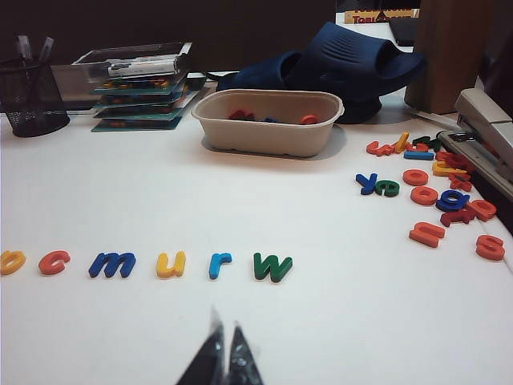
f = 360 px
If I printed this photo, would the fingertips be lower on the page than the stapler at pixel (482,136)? Yes.
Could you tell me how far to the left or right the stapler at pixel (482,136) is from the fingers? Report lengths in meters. To line the gripper up with the stapler at pixel (482,136), it needs to move 0.238 m right.
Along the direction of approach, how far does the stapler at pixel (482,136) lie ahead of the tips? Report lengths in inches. In the pointing direction, the distance still to close between the jaws and the stapler at pixel (482,136) is 12.0 in.
